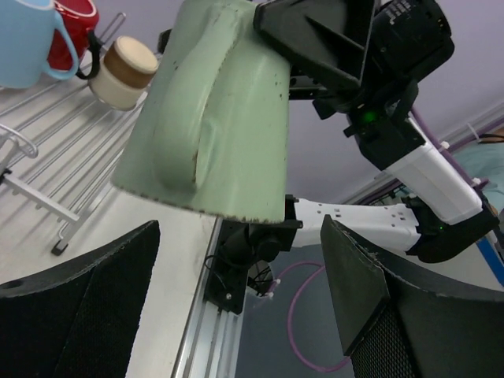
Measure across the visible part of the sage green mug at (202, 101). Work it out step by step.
Physical size ~ 7.3 cm
Opposite edges: (150, 89), (287, 121)
Size in the image = sqrt((287 - 150)**2 + (121 - 89)**2) = 141 px
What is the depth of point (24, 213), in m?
0.345
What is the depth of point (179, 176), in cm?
12.5
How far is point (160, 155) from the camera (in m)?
0.121
